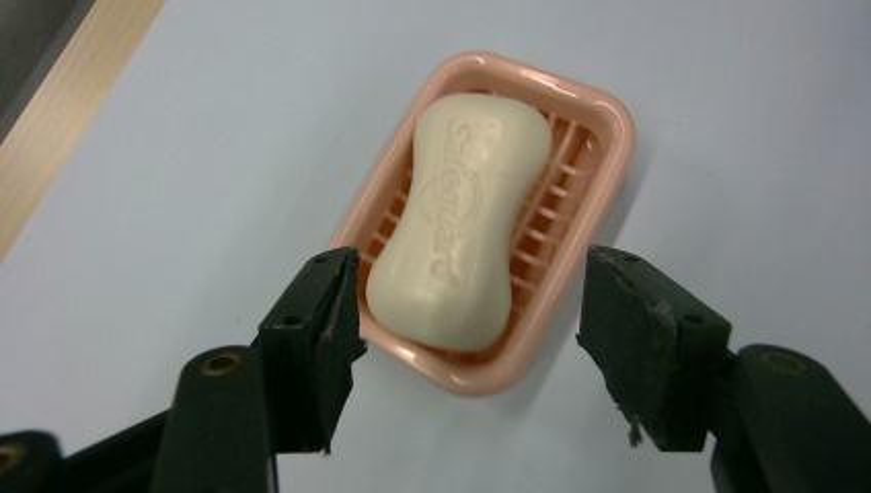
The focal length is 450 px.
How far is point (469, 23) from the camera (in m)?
0.23
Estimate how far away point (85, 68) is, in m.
0.28
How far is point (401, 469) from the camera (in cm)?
18.1
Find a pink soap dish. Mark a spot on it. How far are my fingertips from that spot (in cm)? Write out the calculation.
Where the fingertips would meet: pixel (473, 276), depth ~ 11.4 cm
Pink soap dish: pixel (570, 198), depth ~ 17.7 cm
Forward = object depth - fingertip depth = 17.7 - 11.4 = 6.3 cm
Right of the fingertips ~ 4.4 cm
Down from the fingertips ~ -2.7 cm
Straight-line distance = sqrt(forward**2 + right**2 + down**2) = sqrt(6.3**2 + 4.4**2 + (-2.7)**2) = 8.1 cm
